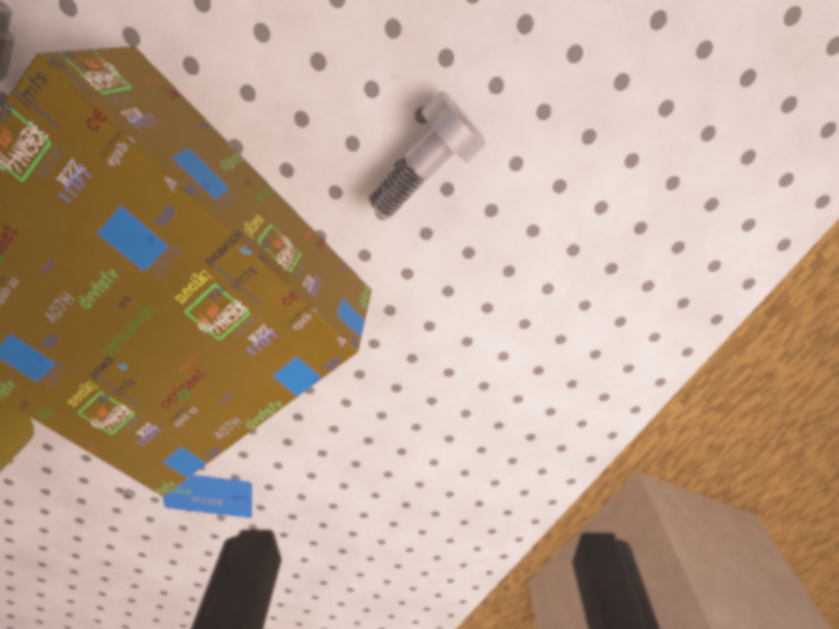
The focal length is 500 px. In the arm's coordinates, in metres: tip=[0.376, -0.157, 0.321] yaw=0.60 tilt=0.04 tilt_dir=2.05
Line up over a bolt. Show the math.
Bolt: pixel (429, 153)
Going straight down, the gripper lands at: (429, 201)
Error right in the picture ≈ 0.000 m
Error up in the picture ≈ 0.035 m
Picture right, in the arm's axes = (cos(yaw), sin(yaw)) = (cos(0.60), sin(0.60)) = (0.825, 0.565)
Picture up, in the arm's axes = (-sin(yaw), cos(yaw)) = (-0.565, 0.825)
Move = error right × picture right + error up × picture up = 0.000 × (0.825, 0.565) + 0.035 × (-0.565, 0.825) = (-0.020, 0.029) m
Goal = tip + move = (0.376, -0.157) + (-0.020, 0.029) = (0.356, -0.128) m
Length of the move = √((-0.020)² + 0.029²) = 0.035 m
Lined up before moving (within 0.02 m)? 0.035 ≥ 0.02, so no
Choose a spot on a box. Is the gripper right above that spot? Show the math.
Box: pixel (127, 272)
Going straight down, the gripper lands at: (429, 201)
Error right in the picture ≈ -0.159 m
Error up in the picture ≈ -0.014 m
Picture right, in the arm's axes = (cos(yaw), sin(yaw)) = (cos(0.60), sin(0.60)) = (0.825, 0.565)
Picture up, in the arm's axes = (-sin(yaw), cos(yaw)) = (-0.565, 0.825)
Move = error right × picture right + error up × picture up = -0.159 × (0.825, 0.565) + (-0.014) × (-0.565, 0.825) = (-0.123, -0.101) m
Goal = tip + move = (0.376, -0.157) + (-0.123, -0.101) = (0.253, -0.258) m
Length of the move = √((-0.123)² + (-0.101)²) = 0.159 m
Lined up (within 0.02 m)? 0.159 ≥ 0.02, so no
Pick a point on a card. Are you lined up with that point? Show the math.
Card: pixel (212, 496)
Going straight down, the gripper lands at: (429, 201)
Error right in the picture ≈ -0.209 m
Error up in the picture ≈ -0.285 m
Picture right, in the arm's axes = (cos(yaw), sin(yaw)) = (cos(0.60), sin(0.60)) = (0.825, 0.565)
Picture up, in the arm's axes = (-sin(yaw), cos(yaw)) = (-0.565, 0.825)
Move = error right × picture right + error up × picture up = -0.209 × (0.825, 0.565) + (-0.285) × (-0.565, 0.825) = (-0.011, -0.353) m
Goal = tip + move = (0.376, -0.157) + (-0.011, -0.353) = (0.365, -0.510) m
Length of the move = √((-0.011)² + (-0.353)²) = 0.353 m
Lined up (within 0.02 m)? 0.353 ≥ 0.02, so no
